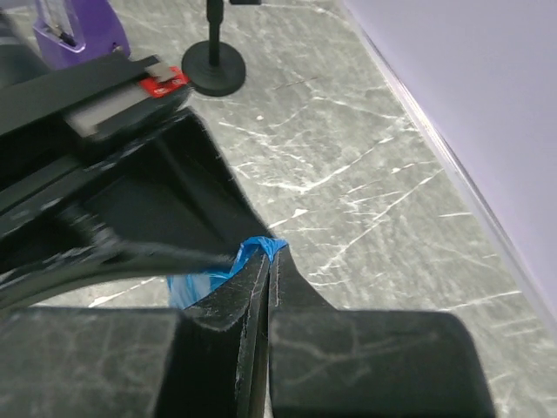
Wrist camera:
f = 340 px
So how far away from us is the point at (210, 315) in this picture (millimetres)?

Around 73mm.

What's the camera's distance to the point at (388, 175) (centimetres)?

Maybe 59.4cm.

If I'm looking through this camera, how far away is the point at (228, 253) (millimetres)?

The depth is 140mm.

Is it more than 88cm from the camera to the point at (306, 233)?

No

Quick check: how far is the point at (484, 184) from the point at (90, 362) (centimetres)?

It's about 70.1cm.

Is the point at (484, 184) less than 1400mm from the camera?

Yes

